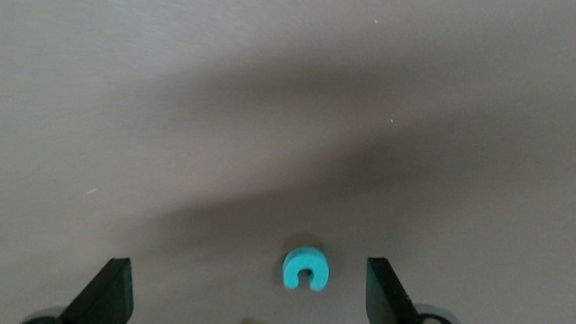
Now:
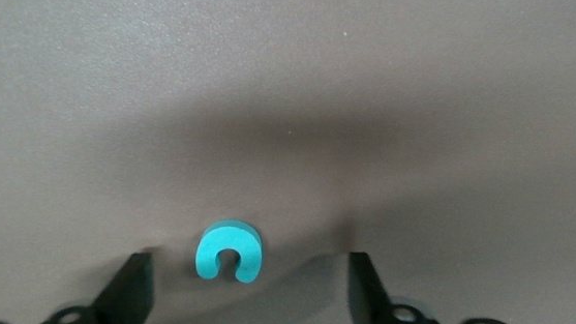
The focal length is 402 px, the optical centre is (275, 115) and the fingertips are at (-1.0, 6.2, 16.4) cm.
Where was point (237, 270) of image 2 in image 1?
[311, 282]
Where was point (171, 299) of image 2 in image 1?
[264, 298]
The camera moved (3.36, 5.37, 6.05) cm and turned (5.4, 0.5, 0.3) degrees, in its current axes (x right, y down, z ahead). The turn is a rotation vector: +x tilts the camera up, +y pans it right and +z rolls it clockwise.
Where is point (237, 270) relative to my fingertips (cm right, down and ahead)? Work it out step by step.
Same point in image 1: (311, 282)
Lens distortion: small
Corrected for the turn = (311, 282) rotated by (-5.4, -0.5, -0.3) degrees = (310, 328)
Parallax in x = 310 - 237 = 73 px
Pixels from centre = 310 - 275 = 35 px
Depth = (focal length × move right - pixels from centre × move ahead) / parallax = (402 × 3.36 - 35 × 6.05) / 73 = (1350.72 - 211.75) / 73 = 1138.97 / 73 = 15.6 cm
Right of the camera = (x - centre x) × depth / focal length = (237 - 275) × 15.6 / 402 = -1.5 cm
Down from the camera = (y - centre y) × depth / focal length = (270 - 115) × 15.6 / 402 = 6.0 cm
Offset = (right, down, depth) - fingertips = (-1.5, 6.0, 15.6) - (-1.0, 6.2, 16.4) = (-0.5, -0.2, -0.8) cm
Between the fingers? yes
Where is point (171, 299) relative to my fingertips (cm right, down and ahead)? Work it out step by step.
Same point in image 1: (264, 298)
Lens distortion: small
Corrected for the turn = (264, 298) rotated by (-5.4, -0.5, -0.3) degrees = (261, 346)
Parallax in x = 261 - 171 = 90 px
Pixels from centre = 261 - 275 = -14 px
Depth = (focal length × move right - pixels from centre × move ahead) / parallax = (402 × 3.36 - (-14) × 6.05) / 90 = (1350.72 - (-84.7)) / 90 = 1435.42 / 90 = 15.9 cm
Right of the camera = (x - centre x) × depth / focal length = (171 - 275) × 15.9 / 402 = -4.1 cm
Down from the camera = (y - centre y) × depth / focal length = (299 - 115) × 15.9 / 402 = 7.3 cm
Offset = (right, down, depth) - fingertips = (-4.1, 7.3, 15.9) - (-1.0, 6.2, 16.4) = (-3.1, 1.1, -0.5) cm
Between the fingers? maybe
